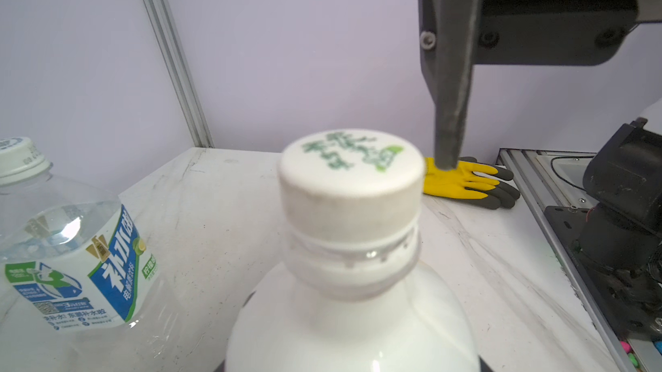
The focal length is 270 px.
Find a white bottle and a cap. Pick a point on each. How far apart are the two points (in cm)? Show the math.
White bottle: at (351, 369), depth ≈ 6.0 cm
Cap: at (351, 174), depth ≈ 4.9 cm
Offset across the image ≈ 3.9 cm
Depth offset = 6.0 - 4.9 = 1.1 cm
Straight-line distance = √(offset across the image² + depth offset²) = √(3.9² + 1.1²) = 4.1 cm
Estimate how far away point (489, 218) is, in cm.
42.1
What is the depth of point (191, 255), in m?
0.370
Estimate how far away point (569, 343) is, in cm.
26.5
